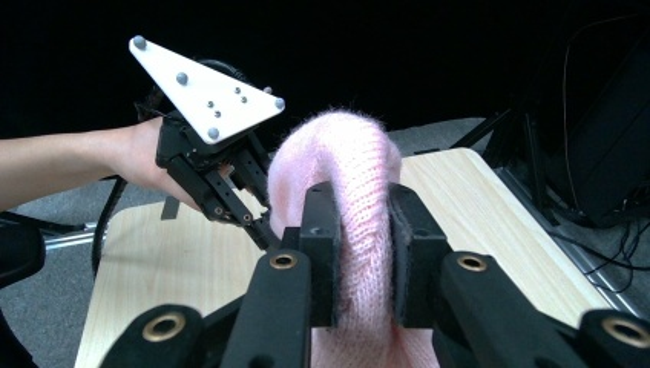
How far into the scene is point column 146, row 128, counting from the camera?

The depth is 0.27m.

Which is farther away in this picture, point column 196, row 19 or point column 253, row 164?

That would be point column 196, row 19.

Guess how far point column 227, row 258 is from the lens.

0.44m from the camera.

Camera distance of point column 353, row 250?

Depth: 0.08m.

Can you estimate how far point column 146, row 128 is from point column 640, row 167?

Somewhere around 1.42m.

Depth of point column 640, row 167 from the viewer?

Its depth is about 1.07m.

